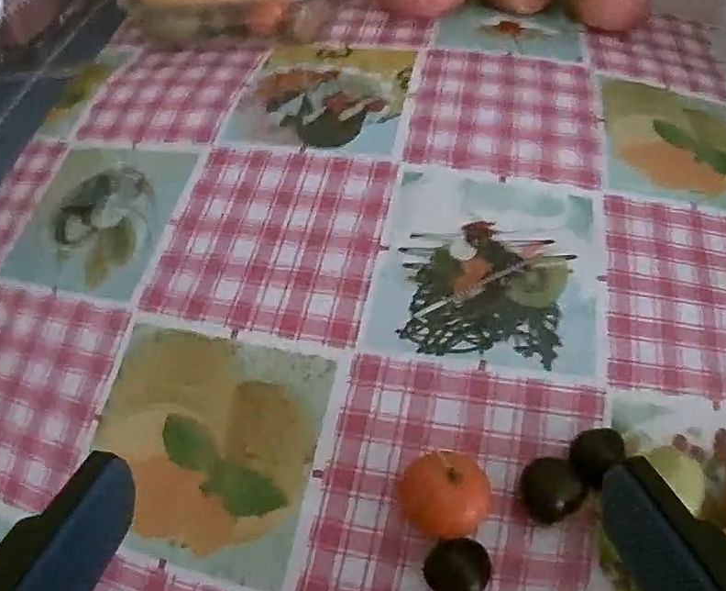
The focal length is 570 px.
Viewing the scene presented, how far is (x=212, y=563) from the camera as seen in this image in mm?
220

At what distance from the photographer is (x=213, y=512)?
232 mm

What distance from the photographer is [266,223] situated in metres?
0.314

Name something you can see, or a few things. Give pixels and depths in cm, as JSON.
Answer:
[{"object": "table", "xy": [500, 123], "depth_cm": 33.9}, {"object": "dark plum", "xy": [456, 573], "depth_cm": 19.5}]

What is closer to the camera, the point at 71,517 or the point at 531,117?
the point at 71,517

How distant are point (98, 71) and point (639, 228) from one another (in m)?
0.431

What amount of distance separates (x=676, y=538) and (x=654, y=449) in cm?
15.3

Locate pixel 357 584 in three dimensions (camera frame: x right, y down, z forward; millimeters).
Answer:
(-2, 120, 213)

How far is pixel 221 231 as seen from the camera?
1.030 ft

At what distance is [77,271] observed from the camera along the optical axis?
0.307 meters

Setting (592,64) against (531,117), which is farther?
(592,64)

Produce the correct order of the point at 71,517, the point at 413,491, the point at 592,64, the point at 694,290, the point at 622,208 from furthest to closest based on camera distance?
the point at 592,64 > the point at 622,208 > the point at 694,290 > the point at 413,491 > the point at 71,517

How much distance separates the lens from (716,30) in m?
0.402

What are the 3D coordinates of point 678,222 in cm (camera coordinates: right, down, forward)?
(18.7, -4.3, 29.5)

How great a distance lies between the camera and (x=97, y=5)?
48.7 centimetres

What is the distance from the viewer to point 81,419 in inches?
10.15

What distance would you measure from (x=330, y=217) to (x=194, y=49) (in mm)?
221

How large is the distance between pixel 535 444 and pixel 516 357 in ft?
0.143
